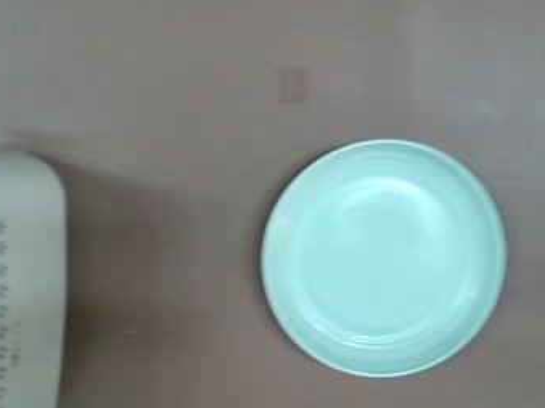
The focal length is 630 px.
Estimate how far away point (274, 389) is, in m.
0.546
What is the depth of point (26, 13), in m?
0.515
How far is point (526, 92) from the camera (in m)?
0.530
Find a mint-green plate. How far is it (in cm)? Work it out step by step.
Position in the image: (385, 235)
Edge pixels: (262, 258), (505, 258)
Size in the image = 505 - 262 = 243 px
Physical size ≈ 20.3 cm
Depth = focal length * physical size / size in the image = 630 * 20.3 / 243 = 52.6 cm
